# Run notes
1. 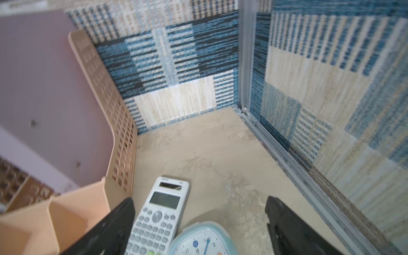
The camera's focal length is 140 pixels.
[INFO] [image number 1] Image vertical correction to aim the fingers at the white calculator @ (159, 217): down
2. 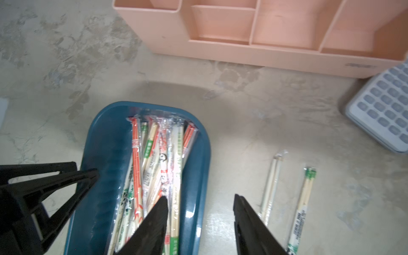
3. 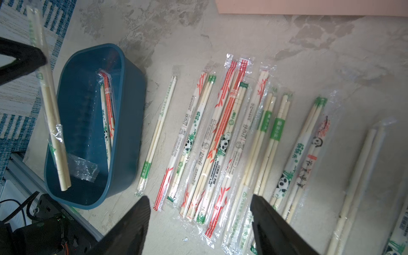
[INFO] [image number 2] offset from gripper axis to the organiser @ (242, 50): right by 5.4 cm, up by 8.7 cm
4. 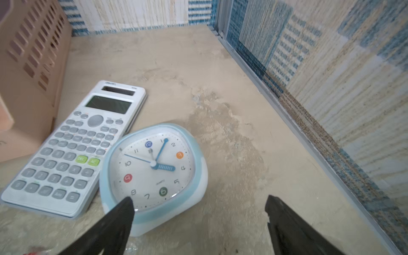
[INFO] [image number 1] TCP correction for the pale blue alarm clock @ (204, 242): right by 0.3 cm, down by 15.1 cm
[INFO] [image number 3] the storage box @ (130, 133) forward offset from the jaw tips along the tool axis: 14.4 cm
